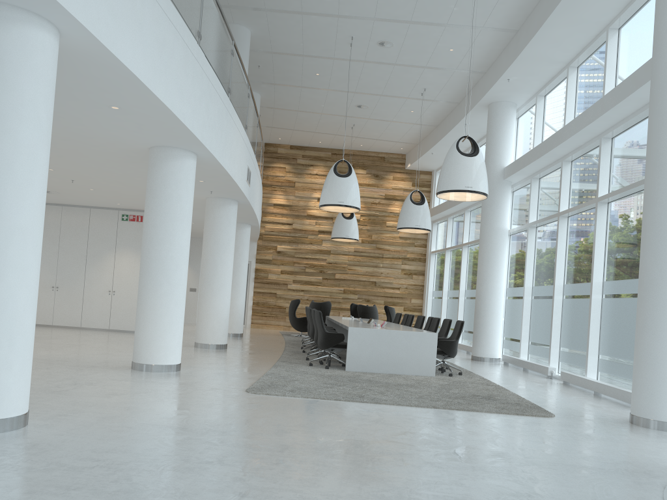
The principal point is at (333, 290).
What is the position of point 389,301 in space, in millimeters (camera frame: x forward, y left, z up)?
(20915, -2016, -402)

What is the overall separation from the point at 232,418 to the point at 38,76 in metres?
3.20

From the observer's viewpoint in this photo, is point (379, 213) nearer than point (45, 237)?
No

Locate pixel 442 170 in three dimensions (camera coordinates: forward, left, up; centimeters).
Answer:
(979, -185, 202)

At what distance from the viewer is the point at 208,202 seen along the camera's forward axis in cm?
1187

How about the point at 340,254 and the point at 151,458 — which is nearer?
the point at 151,458

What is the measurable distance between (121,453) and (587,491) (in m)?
3.13

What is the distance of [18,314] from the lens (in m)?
4.28

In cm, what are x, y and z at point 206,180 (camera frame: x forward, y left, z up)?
(1010, 223, 192)

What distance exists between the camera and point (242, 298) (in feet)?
51.5

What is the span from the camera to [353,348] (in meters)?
9.53

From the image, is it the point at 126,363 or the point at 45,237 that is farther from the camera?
the point at 45,237

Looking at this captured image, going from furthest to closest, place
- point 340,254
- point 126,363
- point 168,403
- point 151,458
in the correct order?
point 340,254 → point 126,363 → point 168,403 → point 151,458

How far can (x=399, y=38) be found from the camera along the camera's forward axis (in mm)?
11985

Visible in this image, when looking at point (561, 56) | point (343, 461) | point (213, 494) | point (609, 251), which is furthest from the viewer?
point (561, 56)

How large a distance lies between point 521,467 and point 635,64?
24.8 feet

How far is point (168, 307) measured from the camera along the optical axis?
7937 millimetres

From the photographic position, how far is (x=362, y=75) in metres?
14.1

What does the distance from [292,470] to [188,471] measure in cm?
66

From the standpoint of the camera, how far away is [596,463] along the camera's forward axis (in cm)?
459

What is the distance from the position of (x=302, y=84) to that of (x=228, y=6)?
13.1ft

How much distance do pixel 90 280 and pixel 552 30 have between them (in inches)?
459

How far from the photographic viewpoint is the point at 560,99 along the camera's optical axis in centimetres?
1203
